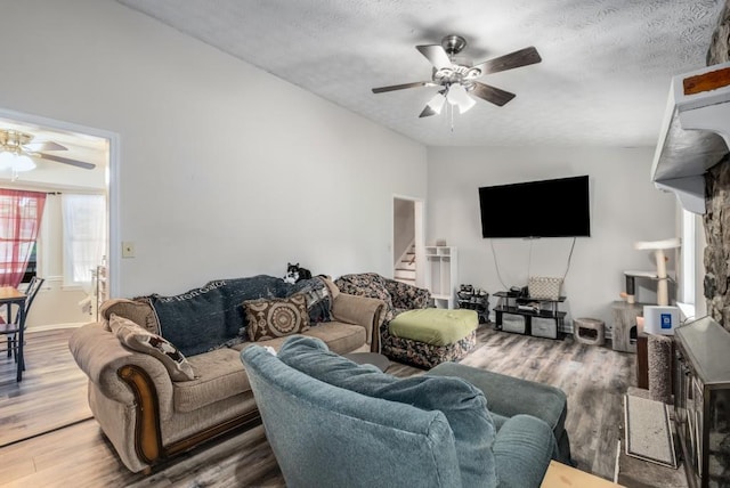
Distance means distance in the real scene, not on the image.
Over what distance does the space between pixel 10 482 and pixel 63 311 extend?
4486mm

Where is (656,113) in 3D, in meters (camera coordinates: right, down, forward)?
(2.70, -1.21, 3.26)

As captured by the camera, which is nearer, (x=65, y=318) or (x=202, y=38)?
(x=202, y=38)

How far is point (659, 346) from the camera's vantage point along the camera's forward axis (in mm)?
2529

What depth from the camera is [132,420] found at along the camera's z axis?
1.93m

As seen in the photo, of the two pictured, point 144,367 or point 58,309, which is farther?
point 58,309

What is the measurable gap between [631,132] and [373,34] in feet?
10.2

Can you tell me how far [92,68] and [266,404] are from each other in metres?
2.81

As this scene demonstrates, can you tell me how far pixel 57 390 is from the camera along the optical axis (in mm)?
3057

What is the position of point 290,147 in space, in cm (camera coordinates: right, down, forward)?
(-83, -108, 392)

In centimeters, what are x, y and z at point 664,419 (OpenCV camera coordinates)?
(142, 83, 167)

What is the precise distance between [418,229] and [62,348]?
5.19 meters

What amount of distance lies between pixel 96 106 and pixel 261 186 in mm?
1453

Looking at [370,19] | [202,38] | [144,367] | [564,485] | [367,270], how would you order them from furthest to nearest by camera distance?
[367,270] > [202,38] > [370,19] > [144,367] > [564,485]

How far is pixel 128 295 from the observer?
107 inches

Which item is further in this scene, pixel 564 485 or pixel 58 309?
pixel 58 309

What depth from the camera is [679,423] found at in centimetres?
152

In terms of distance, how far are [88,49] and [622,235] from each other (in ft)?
18.9

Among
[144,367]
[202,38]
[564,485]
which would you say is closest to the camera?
[564,485]

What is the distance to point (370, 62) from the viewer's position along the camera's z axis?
314cm

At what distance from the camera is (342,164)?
180 inches

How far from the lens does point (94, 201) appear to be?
5660mm

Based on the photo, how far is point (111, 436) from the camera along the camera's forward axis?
83.8 inches
